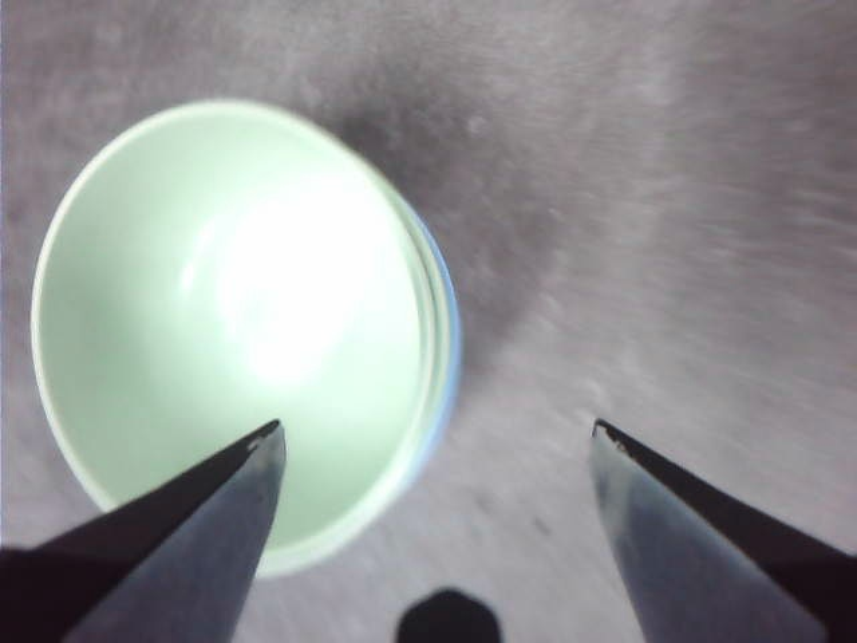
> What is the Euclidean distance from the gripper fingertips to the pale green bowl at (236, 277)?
About 14.3 centimetres.
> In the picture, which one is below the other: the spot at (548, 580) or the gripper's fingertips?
The spot at (548, 580).
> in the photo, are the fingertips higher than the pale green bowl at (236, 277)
No.
